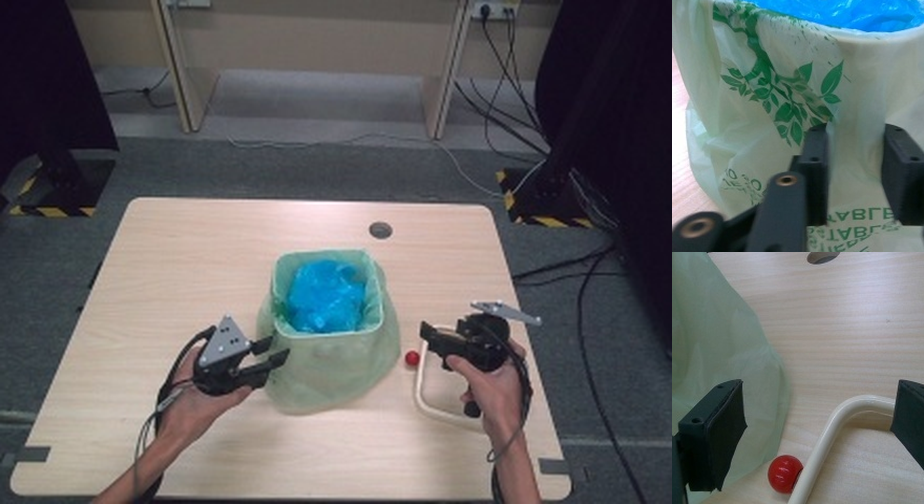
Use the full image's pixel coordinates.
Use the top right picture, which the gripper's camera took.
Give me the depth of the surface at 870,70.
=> around 8 cm
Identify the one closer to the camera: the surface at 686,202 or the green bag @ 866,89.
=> the green bag @ 866,89
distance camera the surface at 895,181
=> around 8 cm
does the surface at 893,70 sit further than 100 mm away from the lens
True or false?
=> false
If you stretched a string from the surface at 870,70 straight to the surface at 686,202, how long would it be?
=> around 19 cm
